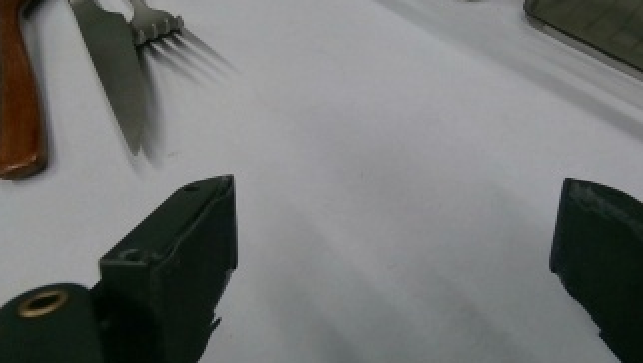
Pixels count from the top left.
far object point (488, 52) vs point (228, 208) ... point (488, 52)
nearer the camera, point (178, 358) or point (544, 314) ... point (178, 358)
3D dist point (544, 314) to point (156, 106) (centimetres) ... 16.1
farther one between point (150, 238) and point (40, 178) ... point (40, 178)
point (156, 106) z-depth (centimetres) ... 18.3
